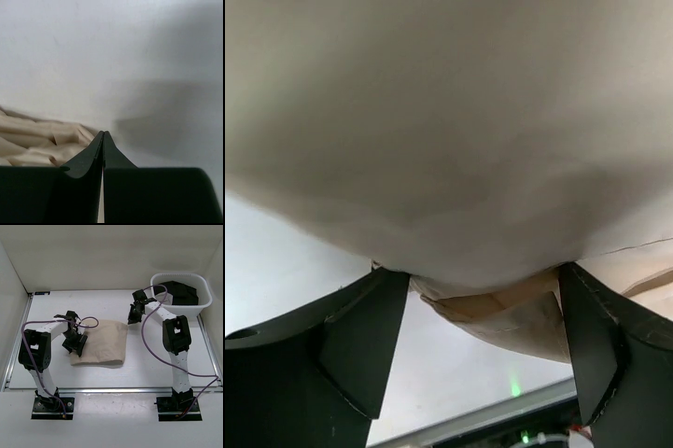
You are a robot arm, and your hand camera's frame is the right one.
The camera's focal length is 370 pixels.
Along the gripper's pointing direction, the beige cloth at pixel (502, 140) lies ahead of the fingertips by 1.1 cm.
The sideways correction needed to align the end effector with the beige cloth at pixel (502, 140) is 0.8 cm to the right.
